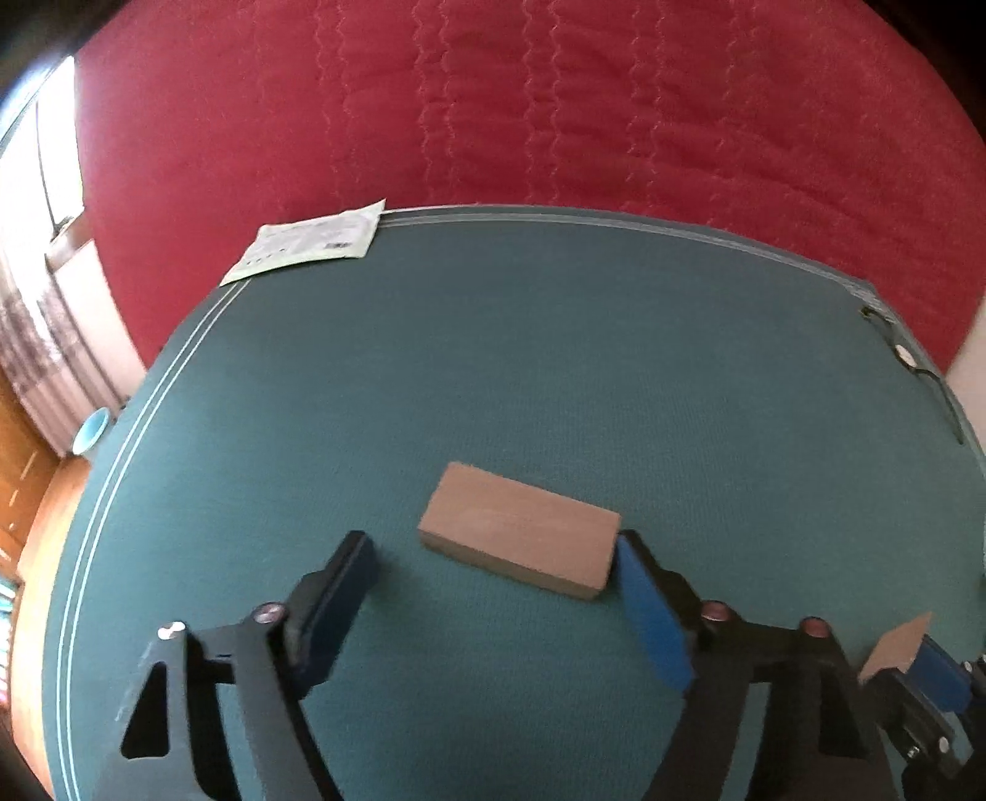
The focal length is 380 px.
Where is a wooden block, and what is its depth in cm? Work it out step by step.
Position in the image: (532, 535)
Edge pixels: (429, 502), (611, 560)
Size in the image = sqrt((611 - 429)^2 + (560 - 502)^2) = 191 px
True size: about 5.9 cm
Depth = focal length * true size / size in the image = 380 * 5.9 / 191 = 11.7 cm
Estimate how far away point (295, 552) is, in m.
0.12
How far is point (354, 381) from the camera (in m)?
0.17
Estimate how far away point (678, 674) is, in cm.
6.0
